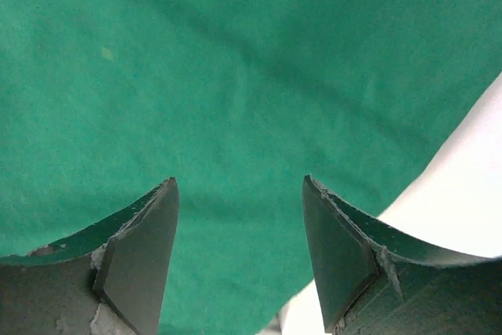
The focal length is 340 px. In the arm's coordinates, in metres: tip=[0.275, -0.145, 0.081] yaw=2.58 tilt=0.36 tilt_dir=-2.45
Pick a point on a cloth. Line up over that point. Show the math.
Cloth: at (232, 74)
Where the gripper would land: (226, 112)
Offset right in the image ~ 0.003 m
Offset up in the image ~ 0.025 m
Image right, in the arm's axes = (cos(yaw), sin(yaw)) = (cos(2.58), sin(2.58)) = (-0.846, 0.533)
Image up, in the arm's axes = (-sin(yaw), cos(yaw)) = (-0.533, -0.846)
Move = offset right * image right + offset up * image up = 0.003 * (-0.846, 0.533) + 0.025 * (-0.533, -0.846) = (-0.016, -0.020) m
Goal = tip + move = (0.275, -0.145) + (-0.016, -0.020) = (0.259, -0.165) m
Length of the move = sqrt((-0.016)**2 + (-0.020)**2) = 0.026 m
Already lined up (within 0.02 m)? 0.026 >= 0.02, so no
